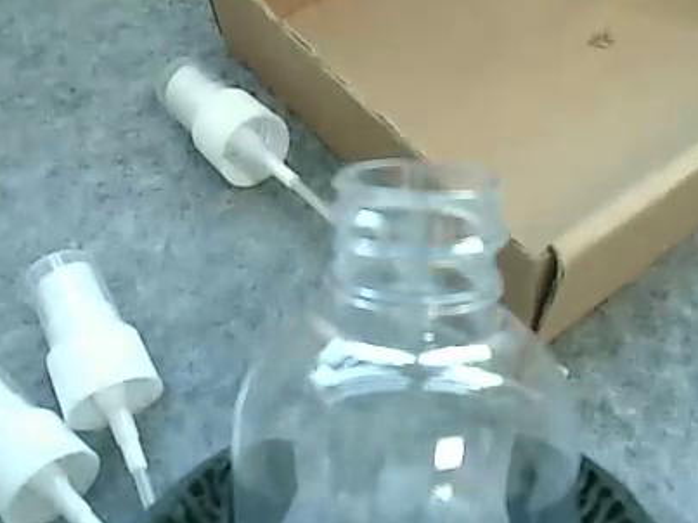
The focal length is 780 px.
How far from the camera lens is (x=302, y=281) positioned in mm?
211

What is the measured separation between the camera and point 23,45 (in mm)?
276

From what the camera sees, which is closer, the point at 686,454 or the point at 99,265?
the point at 686,454

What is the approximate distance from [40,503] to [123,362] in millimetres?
36

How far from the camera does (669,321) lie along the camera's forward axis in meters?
0.192

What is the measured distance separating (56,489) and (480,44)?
179mm

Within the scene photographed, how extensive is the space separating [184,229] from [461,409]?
5.73 inches

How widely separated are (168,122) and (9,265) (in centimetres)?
6.4

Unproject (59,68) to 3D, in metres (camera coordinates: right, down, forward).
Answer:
(-0.095, -0.063, 0.268)

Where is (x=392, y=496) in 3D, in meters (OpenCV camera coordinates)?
(0.005, 0.029, 0.095)

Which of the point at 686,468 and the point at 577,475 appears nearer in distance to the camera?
the point at 577,475

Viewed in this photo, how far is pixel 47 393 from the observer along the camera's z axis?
0.200 meters

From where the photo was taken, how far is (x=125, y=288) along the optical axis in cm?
21.6

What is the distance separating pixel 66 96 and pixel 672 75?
0.190m

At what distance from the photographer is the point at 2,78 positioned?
0.268 m

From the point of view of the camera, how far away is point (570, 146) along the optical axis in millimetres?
226

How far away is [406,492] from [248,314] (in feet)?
0.386

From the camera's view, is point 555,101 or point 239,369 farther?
point 555,101

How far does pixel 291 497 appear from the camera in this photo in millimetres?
100

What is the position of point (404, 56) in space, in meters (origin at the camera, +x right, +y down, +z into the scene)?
(0.018, -0.066, 0.254)

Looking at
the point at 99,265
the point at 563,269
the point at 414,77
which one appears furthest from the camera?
the point at 414,77

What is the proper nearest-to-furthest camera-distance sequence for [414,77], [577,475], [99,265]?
1. [577,475]
2. [99,265]
3. [414,77]

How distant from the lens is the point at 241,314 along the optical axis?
20.7 cm
